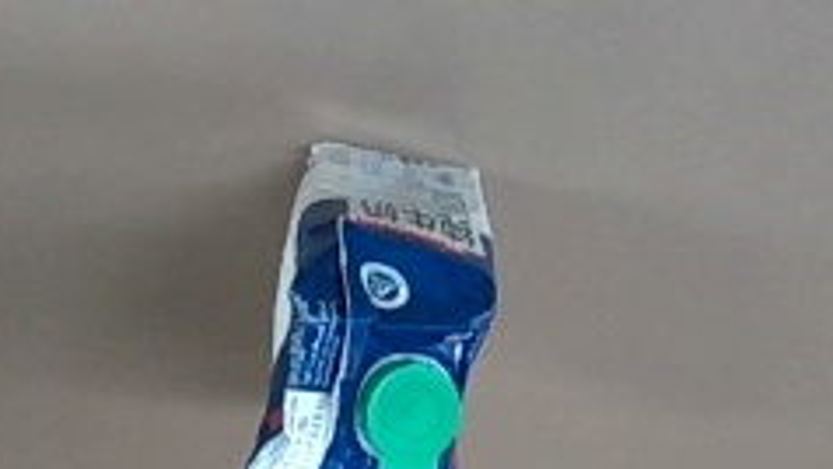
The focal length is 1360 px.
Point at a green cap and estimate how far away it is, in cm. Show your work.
Location: (407, 400)
Opposite edges: (358, 416), (460, 416)
Apparent size = 460 − 358 = 102 px
Real size ≈ 3.1 cm
Depth = focal length × real size ÷ apparent size = 1360 × 3.1 ÷ 102 = 41.3 cm
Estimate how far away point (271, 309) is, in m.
0.613
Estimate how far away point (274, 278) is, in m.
0.611
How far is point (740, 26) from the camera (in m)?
0.606
